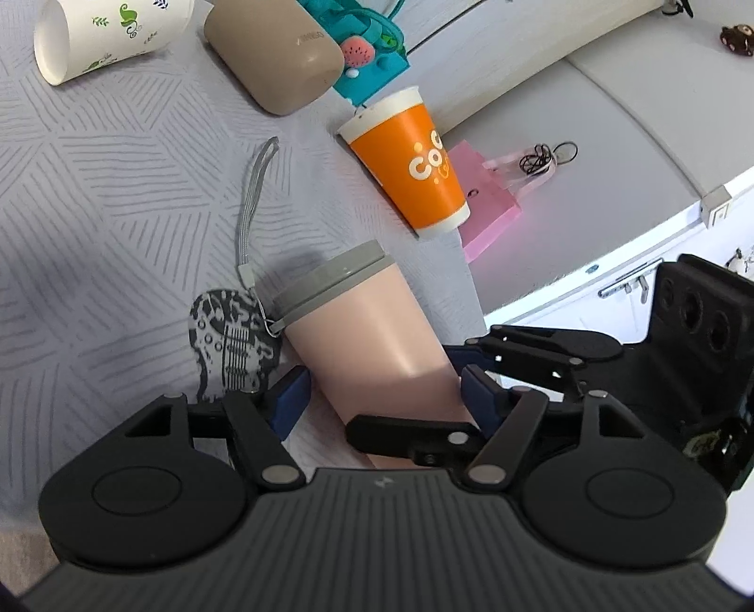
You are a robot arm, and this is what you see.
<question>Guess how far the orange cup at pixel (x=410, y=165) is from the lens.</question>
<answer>Its depth is about 11.7 in.</answer>
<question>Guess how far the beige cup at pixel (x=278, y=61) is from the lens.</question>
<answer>Its depth is about 7.7 in.</answer>
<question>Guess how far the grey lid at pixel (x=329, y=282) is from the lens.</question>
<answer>Its depth is about 5.5 in.</answer>
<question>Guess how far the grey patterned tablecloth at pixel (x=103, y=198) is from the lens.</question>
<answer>Its depth is about 4.5 in.</answer>
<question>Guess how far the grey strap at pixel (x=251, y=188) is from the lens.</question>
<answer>Its depth is about 7.6 in.</answer>
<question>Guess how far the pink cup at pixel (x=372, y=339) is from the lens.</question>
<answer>Its depth is about 5.6 in.</answer>
